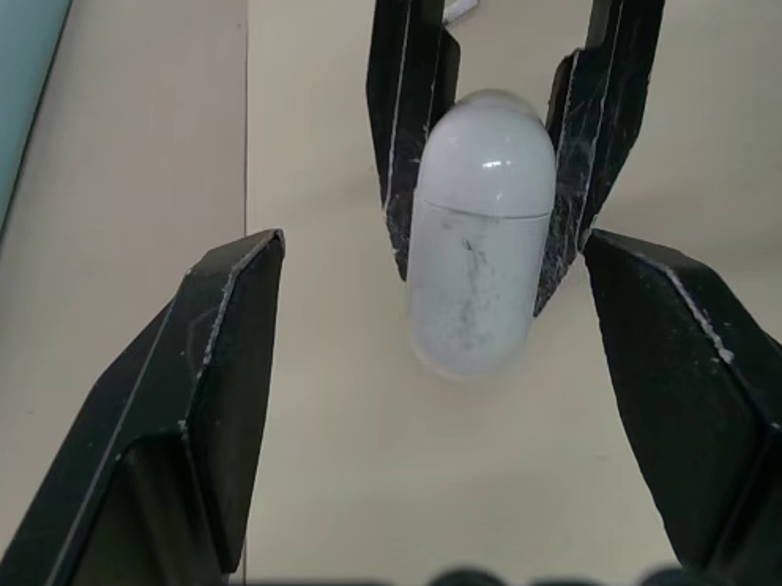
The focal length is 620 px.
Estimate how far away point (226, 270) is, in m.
0.080
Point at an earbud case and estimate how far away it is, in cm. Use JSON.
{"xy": [475, 230], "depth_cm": 9.5}
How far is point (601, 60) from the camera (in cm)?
10.5
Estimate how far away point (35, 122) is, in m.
0.427
